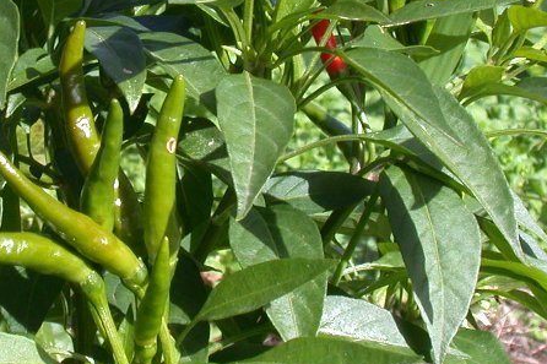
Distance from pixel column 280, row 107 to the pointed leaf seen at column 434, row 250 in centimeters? Around 6.8 centimetres
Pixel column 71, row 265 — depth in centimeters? Around 53.3 centimetres
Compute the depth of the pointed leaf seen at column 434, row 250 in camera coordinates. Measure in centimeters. Around 55.5 centimetres
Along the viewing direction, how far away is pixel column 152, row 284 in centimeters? Around 53.4 centimetres
